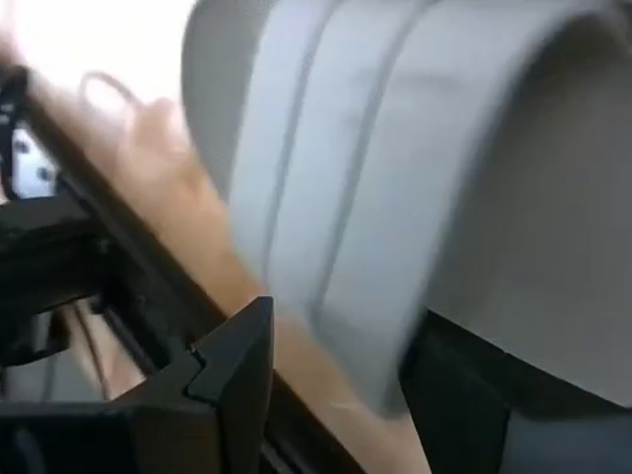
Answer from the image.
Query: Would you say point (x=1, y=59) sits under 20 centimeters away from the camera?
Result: No
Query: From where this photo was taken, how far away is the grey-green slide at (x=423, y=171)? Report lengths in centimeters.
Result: 8.1 centimeters
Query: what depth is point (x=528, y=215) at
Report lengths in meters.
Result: 0.133 meters
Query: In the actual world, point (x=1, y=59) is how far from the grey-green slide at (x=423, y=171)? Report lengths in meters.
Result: 0.367 meters
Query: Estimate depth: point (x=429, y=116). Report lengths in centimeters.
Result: 7.8 centimeters
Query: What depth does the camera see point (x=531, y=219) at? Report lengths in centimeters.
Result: 13.3 centimeters
